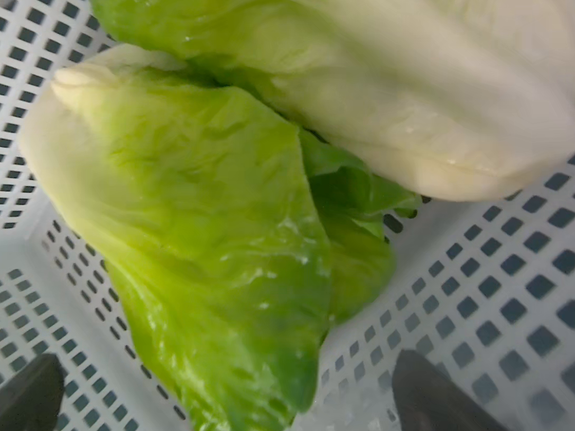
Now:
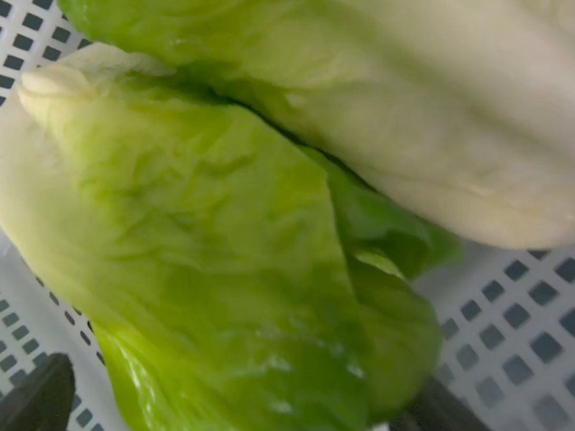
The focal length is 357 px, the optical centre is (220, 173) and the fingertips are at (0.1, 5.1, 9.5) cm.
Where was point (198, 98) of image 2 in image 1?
[203, 85]
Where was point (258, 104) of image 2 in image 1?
[251, 88]
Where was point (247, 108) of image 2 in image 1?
[241, 88]
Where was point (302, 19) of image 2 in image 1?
[281, 20]
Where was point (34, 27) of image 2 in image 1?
[62, 33]
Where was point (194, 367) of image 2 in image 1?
[200, 290]
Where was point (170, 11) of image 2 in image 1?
[181, 16]
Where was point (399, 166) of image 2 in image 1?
[360, 135]
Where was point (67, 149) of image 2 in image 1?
[97, 128]
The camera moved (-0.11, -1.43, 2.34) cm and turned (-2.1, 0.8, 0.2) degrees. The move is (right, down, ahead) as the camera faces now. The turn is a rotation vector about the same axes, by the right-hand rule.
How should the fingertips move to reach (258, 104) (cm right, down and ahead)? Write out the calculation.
In image 1: (251, 88)
Lens distortion: small
Corrected for the turn = (251, 88) rotated by (2.1, -0.8, -0.2) degrees = (246, 74)
Parallax in y = 74 − 104 = -30 px
Pixels from centre = 74 − 173 = -99 px
Depth = (focal length × move down − pixels from centre × move ahead) ÷ parallax = (357 × (-1.43) − (-99) × 2.34) ÷ (-30) = (-510.51 − (-231.66)) ÷ (-30) = -278.85 ÷ (-30) = 9.3 cm
Right of the camera = (x − centre x) × depth ÷ focal length = (258 − 220) × 9.3 ÷ 357 = 1.0 cm
Down from the camera = (y − centre y) × depth ÷ focal length = (104 − 173) × 9.3 ÷ 357 = -1.8 cm
From the fingertips = (right, down, depth) − fingertips = (1.0, -1.8, 9.3) − (0.1, 5.1, 9.5) = (0.9, -6.9, -0.2) cm
Is that point where the fingertips would close? no
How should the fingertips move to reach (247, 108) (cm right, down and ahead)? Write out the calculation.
In image 1: (241, 88)
Lens distortion: small
Corrected for the turn = (241, 88) rotated by (2.1, -0.8, -0.2) degrees = (236, 74)
Parallax in y = 74 − 108 = -34 px
Pixels from centre = 74 − 173 = -99 px
Depth = (focal length × move down − pixels from centre × move ahead) ÷ parallax = (357 × (-1.43) − (-99) × 2.34) ÷ (-34) = (-510.51 − (-231.66)) ÷ (-34) = -278.85 ÷ (-34) = 8.2 cm
Right of the camera = (x − centre x) × depth ÷ focal length = (247 − 220) × 8.2 ÷ 357 = 0.6 cm
Down from the camera = (y − centre y) × depth ÷ focal length = (108 − 173) × 8.2 ÷ 357 = -1.5 cm
From the fingertips = (right, down, depth) − fingertips = (0.6, -1.5, 8.2) − (0.1, 5.1, 9.5) = (0.5, -6.6, -1.3) cm
Is that point where the fingertips would close? no
